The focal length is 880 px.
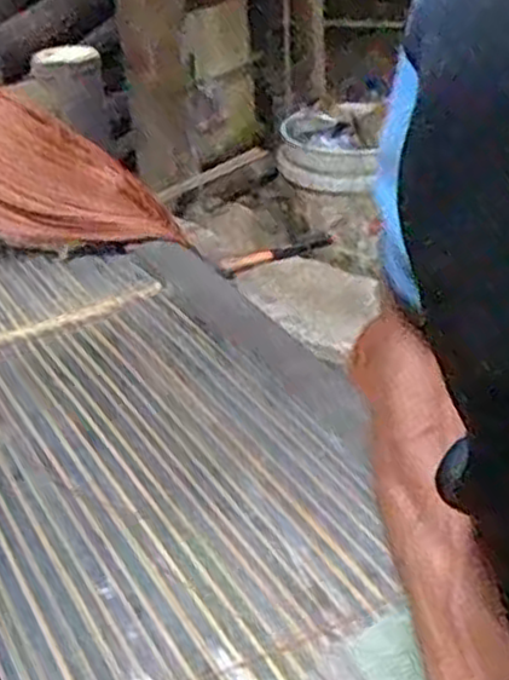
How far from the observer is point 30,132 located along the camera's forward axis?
37.71 inches

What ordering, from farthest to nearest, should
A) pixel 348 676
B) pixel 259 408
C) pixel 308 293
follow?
pixel 308 293 > pixel 259 408 > pixel 348 676

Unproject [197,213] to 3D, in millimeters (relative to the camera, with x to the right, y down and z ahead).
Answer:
(-111, -244, 1704)

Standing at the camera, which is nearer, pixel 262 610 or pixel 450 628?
pixel 450 628

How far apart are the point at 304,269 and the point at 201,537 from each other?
935mm

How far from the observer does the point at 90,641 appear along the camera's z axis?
1.614 ft

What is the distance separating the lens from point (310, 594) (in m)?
0.520

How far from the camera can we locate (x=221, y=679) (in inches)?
18.52

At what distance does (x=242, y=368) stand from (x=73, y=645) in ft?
0.987

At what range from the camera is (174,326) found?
0.799 metres

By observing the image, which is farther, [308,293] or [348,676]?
[308,293]

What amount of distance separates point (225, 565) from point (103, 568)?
0.250 feet

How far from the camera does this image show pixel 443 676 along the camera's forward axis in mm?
322

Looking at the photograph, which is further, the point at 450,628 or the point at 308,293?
the point at 308,293

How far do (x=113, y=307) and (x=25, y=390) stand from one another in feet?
0.531

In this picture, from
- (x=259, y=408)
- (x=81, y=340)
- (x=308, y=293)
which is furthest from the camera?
(x=308, y=293)

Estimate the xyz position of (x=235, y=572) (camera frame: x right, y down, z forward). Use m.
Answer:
(-0.012, 0.143, 0.535)

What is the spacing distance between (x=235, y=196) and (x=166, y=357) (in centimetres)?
113.6

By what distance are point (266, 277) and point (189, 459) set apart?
825 mm

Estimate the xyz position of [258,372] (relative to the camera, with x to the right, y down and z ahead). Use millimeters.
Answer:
(3, 27, 725)

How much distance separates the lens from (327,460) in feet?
2.049

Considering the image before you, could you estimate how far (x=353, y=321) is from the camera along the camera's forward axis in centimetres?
133.4

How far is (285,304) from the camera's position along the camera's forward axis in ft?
4.516
